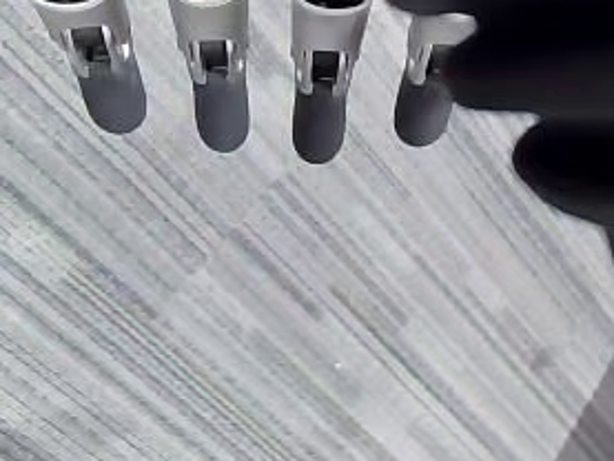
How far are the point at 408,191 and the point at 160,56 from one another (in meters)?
0.317

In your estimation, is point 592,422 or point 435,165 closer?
point 435,165

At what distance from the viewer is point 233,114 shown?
0.521 ft

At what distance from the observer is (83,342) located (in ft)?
1.974

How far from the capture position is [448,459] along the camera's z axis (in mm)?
818

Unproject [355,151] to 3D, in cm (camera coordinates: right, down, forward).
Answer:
(5.5, -8.6, 73.1)

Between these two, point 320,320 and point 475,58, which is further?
point 320,320

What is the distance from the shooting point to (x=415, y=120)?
0.149 m

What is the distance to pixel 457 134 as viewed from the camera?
80.2cm

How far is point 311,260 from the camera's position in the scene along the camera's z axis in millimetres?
712

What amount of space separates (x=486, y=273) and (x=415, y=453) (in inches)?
9.06

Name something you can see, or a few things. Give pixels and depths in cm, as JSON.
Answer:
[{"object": "grey plank floor", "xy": [236, 386], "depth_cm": 67.7}]

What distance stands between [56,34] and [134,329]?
0.527m

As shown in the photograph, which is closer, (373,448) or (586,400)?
(373,448)

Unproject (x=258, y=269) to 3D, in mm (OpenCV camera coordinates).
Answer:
(-48, 39, 683)

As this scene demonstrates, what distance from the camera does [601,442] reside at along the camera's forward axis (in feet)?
3.090

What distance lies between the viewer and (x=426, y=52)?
131 millimetres

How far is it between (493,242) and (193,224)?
1.284 ft
